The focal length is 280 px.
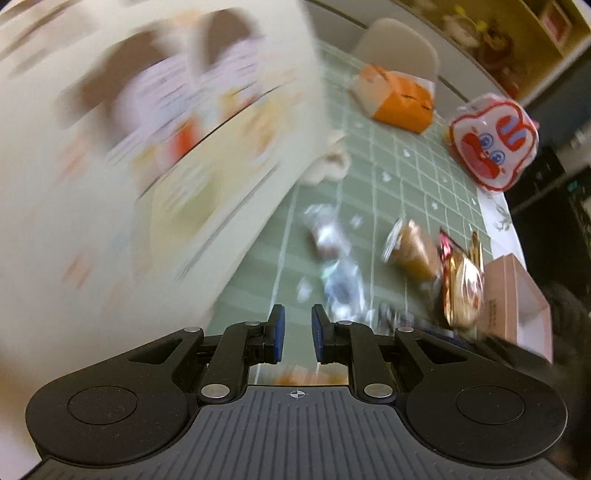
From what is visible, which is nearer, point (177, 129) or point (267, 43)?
point (177, 129)

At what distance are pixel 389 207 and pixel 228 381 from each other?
32.4cm

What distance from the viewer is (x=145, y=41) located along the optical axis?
0.257 feet

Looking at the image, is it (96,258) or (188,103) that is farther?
(188,103)

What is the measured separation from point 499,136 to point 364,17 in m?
0.898

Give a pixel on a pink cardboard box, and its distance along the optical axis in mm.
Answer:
[517,307], 283 mm

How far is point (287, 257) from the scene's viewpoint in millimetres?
251

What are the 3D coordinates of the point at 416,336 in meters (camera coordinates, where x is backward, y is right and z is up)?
(-0.085, 0.042, -0.032)

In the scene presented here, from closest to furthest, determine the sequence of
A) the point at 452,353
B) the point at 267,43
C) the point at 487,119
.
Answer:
the point at 452,353 < the point at 267,43 < the point at 487,119

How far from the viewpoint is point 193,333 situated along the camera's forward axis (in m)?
0.088

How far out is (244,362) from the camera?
0.249 ft

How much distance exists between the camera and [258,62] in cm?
14.6

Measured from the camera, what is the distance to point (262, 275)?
0.234 meters

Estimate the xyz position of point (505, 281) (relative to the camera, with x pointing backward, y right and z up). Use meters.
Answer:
(-0.325, 0.313, -0.057)

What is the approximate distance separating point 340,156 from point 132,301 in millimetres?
291

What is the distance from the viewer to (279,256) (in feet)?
0.816

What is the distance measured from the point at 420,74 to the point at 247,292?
122.0cm

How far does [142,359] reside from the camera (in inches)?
2.75
